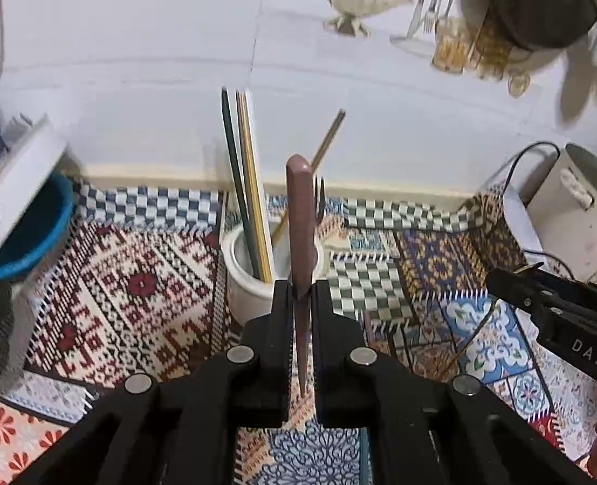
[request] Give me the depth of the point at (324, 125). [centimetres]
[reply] That's 40.2 centimetres.
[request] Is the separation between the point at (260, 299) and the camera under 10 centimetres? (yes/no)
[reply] No
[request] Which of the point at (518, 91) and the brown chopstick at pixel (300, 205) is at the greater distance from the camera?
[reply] The more distant is the point at (518, 91).
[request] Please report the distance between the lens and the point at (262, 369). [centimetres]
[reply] Roughly 7.8 centimetres from the viewpoint.
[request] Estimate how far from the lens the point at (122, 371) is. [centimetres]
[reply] The camera is 27.6 centimetres from the point at (122, 371).
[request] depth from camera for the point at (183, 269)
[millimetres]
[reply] Roughly 373 millimetres from the viewpoint.
